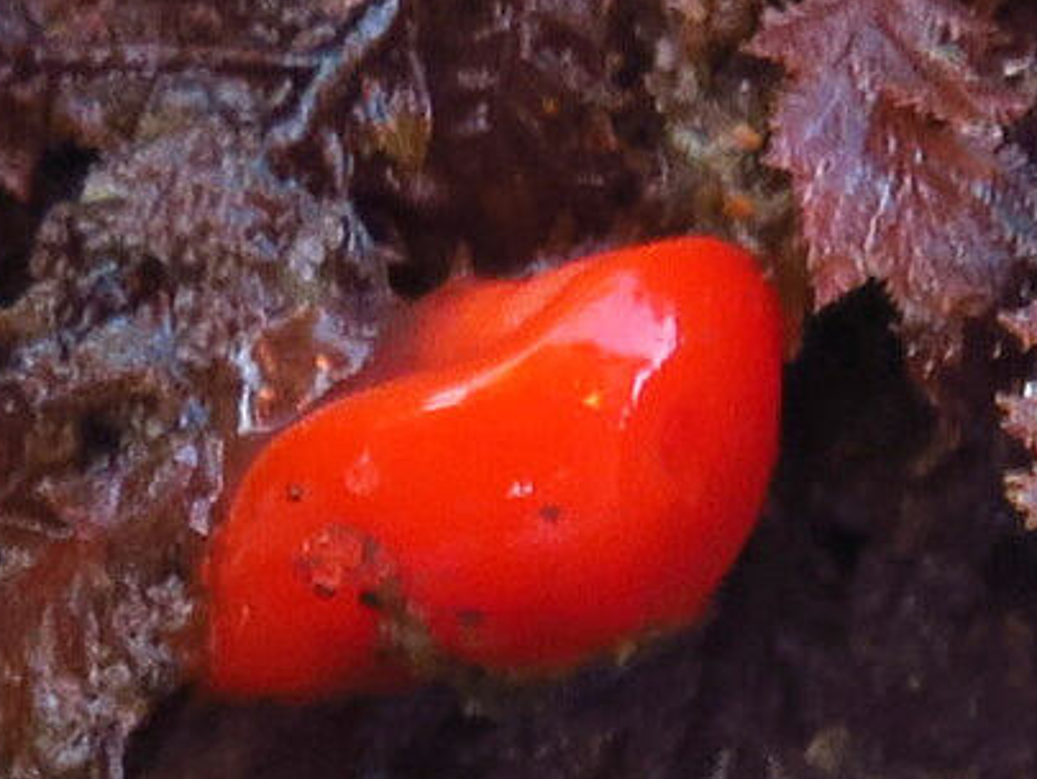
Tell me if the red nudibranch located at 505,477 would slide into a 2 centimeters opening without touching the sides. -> yes
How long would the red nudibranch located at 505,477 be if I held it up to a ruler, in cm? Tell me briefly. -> around 1.4 centimeters
